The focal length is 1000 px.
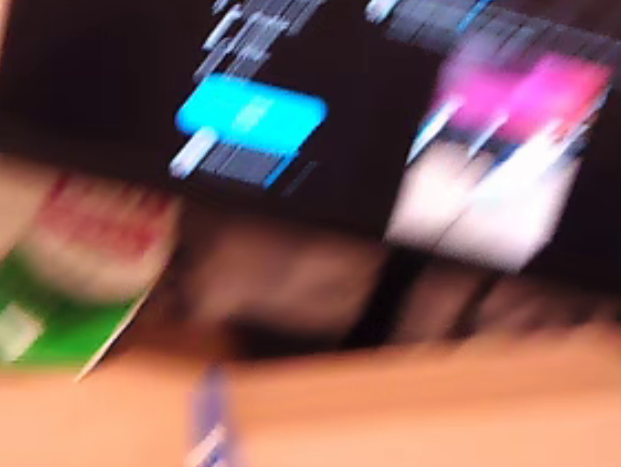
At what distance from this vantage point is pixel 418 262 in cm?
56.3

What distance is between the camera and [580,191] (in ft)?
1.844

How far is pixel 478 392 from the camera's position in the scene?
486 mm

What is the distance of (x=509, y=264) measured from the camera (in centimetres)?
57.3

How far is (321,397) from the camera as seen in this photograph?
1.565ft

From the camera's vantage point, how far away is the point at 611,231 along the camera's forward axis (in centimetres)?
57.6

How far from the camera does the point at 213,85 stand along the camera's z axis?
0.491 m

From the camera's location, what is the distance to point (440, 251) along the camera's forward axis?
1.830 feet

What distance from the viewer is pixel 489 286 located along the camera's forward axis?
0.577 m
